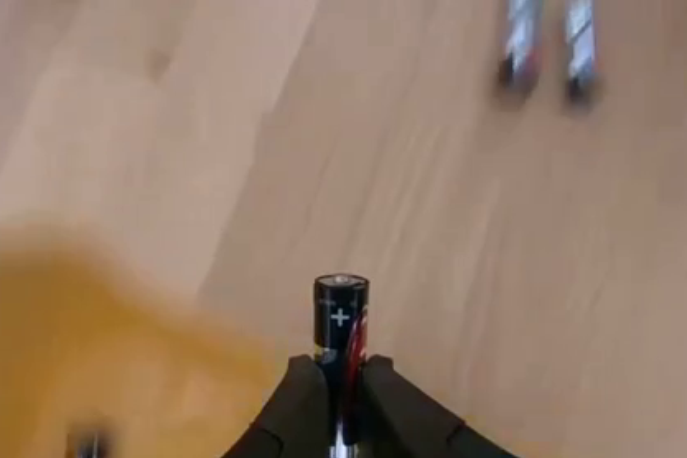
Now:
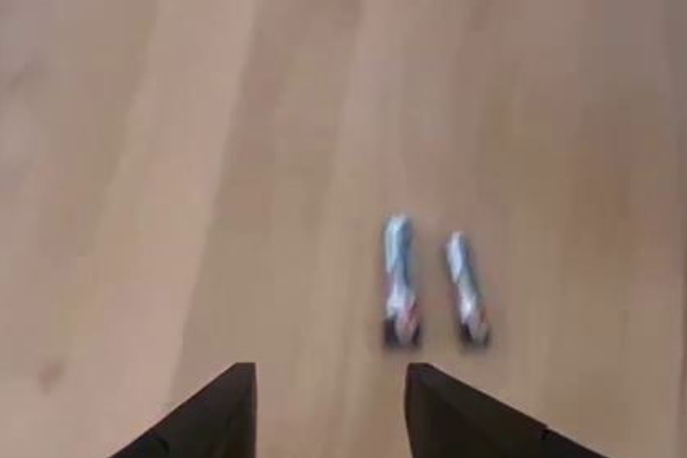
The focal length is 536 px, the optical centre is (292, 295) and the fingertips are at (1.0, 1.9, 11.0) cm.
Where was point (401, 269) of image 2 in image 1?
[531, 7]
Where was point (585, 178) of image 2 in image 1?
out of view
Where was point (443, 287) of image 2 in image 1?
[557, 44]
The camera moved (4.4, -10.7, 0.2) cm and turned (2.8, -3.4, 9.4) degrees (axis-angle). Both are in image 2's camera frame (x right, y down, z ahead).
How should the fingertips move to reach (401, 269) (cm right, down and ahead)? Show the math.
Same point in image 1: (531, 7)
Lens distortion: small
With the camera's turn undone = (531, 7) rotated by (-2.8, 3.4, -9.4) degrees = (514, -4)
Disparity in y = -4 - 269 = -273 px
Pixels from centre = -4 - 295 = -299 px
Depth = (focal length × move down - pixels from centre × move ahead) / disparity = (536 × (-10.7) - (-299) × 0.2) / (-273) = (-5735.2 - (-59.8)) / (-273) = -5675.4 / (-273) = 20.8 cm
Right of the camera = (x - centre x) × depth / focal length = (401 - 292) × 20.8 / 536 = 4.2 cm
Down from the camera = (y - centre y) × depth / focal length = (269 - 295) × 20.8 / 536 = -1.0 cm
From the fingertips = (right, down, depth) - fingertips = (4.2, -1.0, 20.8) - (1.0, 1.9, 11.0) = (3.2, -2.9, 9.8) cm
Between the fingers? no
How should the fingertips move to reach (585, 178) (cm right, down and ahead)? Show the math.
Same point in image 1: out of view, so can't triangulate
Depth by eye ≈ 21.8 cm
Right of the camera ≈ 12.1 cm
Down from the camera ≈ -4.8 cm
From the fingertips = (right, down, depth) - fingertips = (12.1, -4.8, 21.8) - (1.0, 1.9, 11.0) = (11.1, -6.7, 10.8) cm
Between the fingers? no
